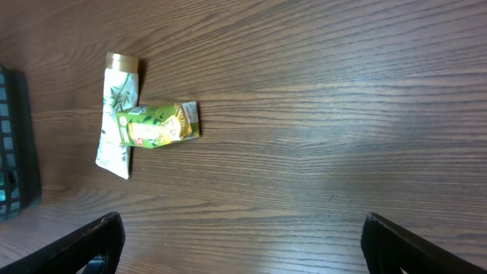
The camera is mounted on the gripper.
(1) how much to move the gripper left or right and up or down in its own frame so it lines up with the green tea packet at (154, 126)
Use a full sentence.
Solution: Move the gripper 126 mm to the left and 64 mm down.
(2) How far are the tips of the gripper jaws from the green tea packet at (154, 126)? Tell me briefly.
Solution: Looks like 292 mm.
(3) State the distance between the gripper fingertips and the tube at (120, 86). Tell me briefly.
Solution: 382 mm from the fingertips.
